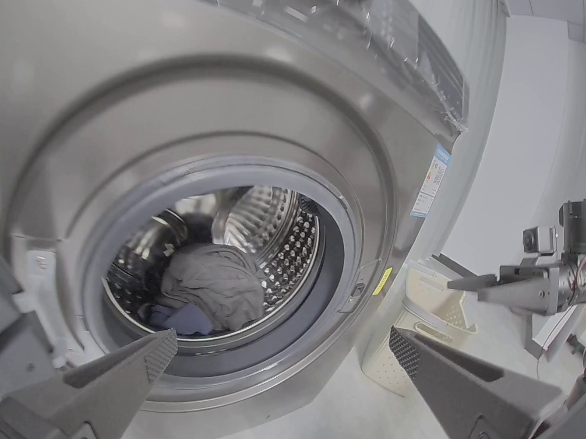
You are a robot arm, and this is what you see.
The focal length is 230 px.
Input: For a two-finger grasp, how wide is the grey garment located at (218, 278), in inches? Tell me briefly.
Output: Around 6.9 inches across.
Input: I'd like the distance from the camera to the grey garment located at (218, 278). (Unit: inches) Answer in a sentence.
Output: It's roughly 14.2 inches from the lens.
